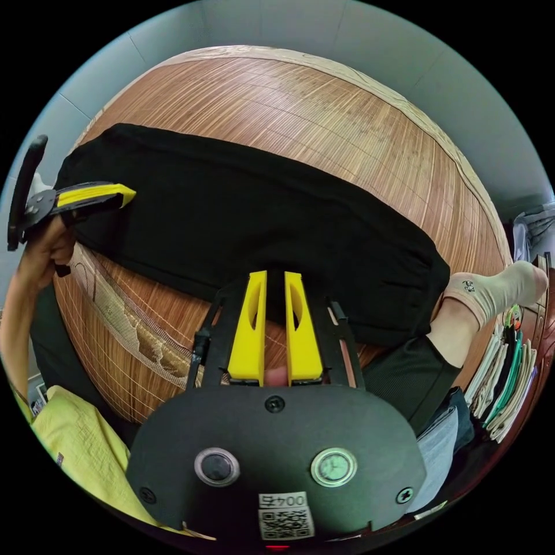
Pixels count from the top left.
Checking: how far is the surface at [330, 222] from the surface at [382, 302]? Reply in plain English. My estimate is 0.126 m.
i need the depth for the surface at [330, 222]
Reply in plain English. Estimated at 0.183 m.
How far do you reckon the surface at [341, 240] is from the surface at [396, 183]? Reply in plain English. That's roughly 0.161 m.
